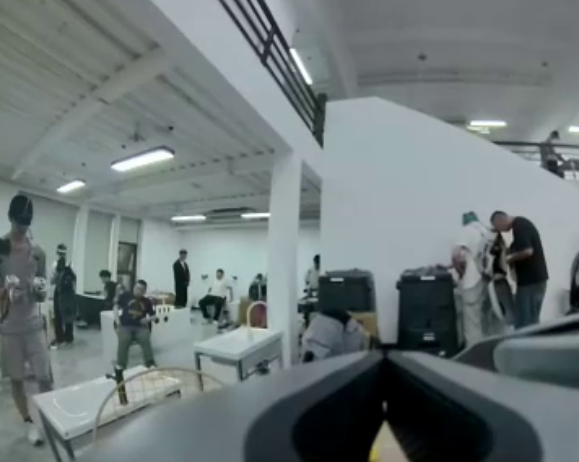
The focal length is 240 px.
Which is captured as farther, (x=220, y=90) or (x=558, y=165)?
(x=558, y=165)

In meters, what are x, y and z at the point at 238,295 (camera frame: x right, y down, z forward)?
(-1.223, 1.473, 5.842)

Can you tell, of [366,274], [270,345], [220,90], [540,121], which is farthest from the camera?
[540,121]

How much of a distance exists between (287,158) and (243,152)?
93.9 centimetres

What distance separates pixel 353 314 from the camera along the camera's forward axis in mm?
2187

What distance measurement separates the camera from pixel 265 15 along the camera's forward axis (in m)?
2.240

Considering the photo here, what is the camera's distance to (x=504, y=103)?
484.5 centimetres

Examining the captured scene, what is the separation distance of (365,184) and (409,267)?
4.255 feet

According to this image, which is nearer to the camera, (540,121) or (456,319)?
(456,319)

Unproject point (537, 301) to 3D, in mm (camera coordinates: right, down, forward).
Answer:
(2159, 679, 1393)

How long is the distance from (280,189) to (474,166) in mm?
2597

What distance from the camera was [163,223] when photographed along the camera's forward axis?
6.268 meters

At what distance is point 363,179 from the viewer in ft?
10.687

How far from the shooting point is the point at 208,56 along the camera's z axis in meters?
1.451

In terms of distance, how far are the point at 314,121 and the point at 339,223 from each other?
177.1 cm

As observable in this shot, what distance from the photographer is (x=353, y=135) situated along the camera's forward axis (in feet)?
11.314

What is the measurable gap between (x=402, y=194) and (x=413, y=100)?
5.136 metres

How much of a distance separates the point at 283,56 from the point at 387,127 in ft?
5.724

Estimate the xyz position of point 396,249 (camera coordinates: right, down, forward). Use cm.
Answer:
(134.0, 24.5, 290.4)

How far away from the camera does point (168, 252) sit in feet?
20.501

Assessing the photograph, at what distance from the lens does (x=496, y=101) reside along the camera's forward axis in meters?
4.952

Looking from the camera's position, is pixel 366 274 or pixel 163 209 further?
pixel 163 209

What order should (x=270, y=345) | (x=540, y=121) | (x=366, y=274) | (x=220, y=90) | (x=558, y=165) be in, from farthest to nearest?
(x=540, y=121) → (x=558, y=165) → (x=366, y=274) → (x=270, y=345) → (x=220, y=90)
